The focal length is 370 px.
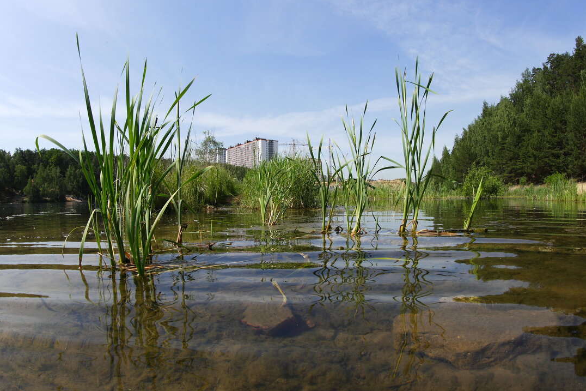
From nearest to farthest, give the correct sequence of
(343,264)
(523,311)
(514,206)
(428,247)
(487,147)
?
(523,311) → (343,264) → (428,247) → (514,206) → (487,147)

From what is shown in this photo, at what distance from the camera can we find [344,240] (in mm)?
3638

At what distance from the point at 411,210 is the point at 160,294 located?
8899 millimetres

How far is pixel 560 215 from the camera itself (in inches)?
285

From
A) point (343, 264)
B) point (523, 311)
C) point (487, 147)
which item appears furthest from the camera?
point (487, 147)

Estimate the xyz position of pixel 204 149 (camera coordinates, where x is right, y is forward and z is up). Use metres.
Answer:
(-4.59, 19.04, 2.39)

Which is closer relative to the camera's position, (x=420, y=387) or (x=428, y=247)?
(x=420, y=387)

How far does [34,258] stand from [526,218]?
6.95 meters

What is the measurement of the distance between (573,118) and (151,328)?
4207 cm

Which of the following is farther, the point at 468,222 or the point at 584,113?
the point at 584,113

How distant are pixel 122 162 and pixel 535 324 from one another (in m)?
2.21

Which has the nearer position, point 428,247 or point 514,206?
point 428,247

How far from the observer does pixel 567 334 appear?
4.23ft

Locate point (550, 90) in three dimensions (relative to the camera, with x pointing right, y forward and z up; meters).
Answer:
(33.90, 50.10, 13.75)

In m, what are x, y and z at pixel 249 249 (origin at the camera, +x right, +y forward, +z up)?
(-0.37, 3.11, -0.46)

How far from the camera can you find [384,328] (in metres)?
1.35

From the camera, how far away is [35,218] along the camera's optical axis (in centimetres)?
841

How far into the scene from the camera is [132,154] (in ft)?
6.91

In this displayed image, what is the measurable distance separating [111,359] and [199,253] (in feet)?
5.92

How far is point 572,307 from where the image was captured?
1.52 m

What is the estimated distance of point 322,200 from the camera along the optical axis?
417cm

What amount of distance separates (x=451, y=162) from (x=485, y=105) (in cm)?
957

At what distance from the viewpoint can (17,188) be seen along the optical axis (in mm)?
46026
